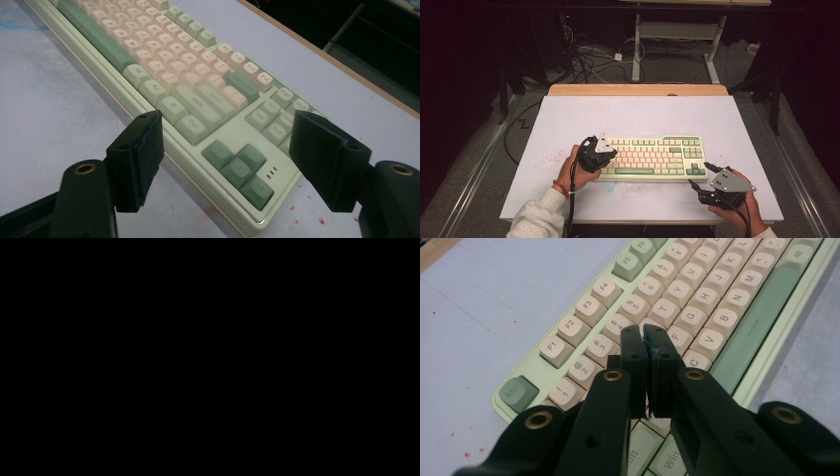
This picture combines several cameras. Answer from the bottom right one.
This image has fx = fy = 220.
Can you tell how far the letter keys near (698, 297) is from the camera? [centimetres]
14.9 centimetres
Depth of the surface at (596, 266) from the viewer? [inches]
8.7 inches
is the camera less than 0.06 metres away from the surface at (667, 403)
no
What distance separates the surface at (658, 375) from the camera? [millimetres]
85 millimetres
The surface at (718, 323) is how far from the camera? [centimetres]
14.0 centimetres
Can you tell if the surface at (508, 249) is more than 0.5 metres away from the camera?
no
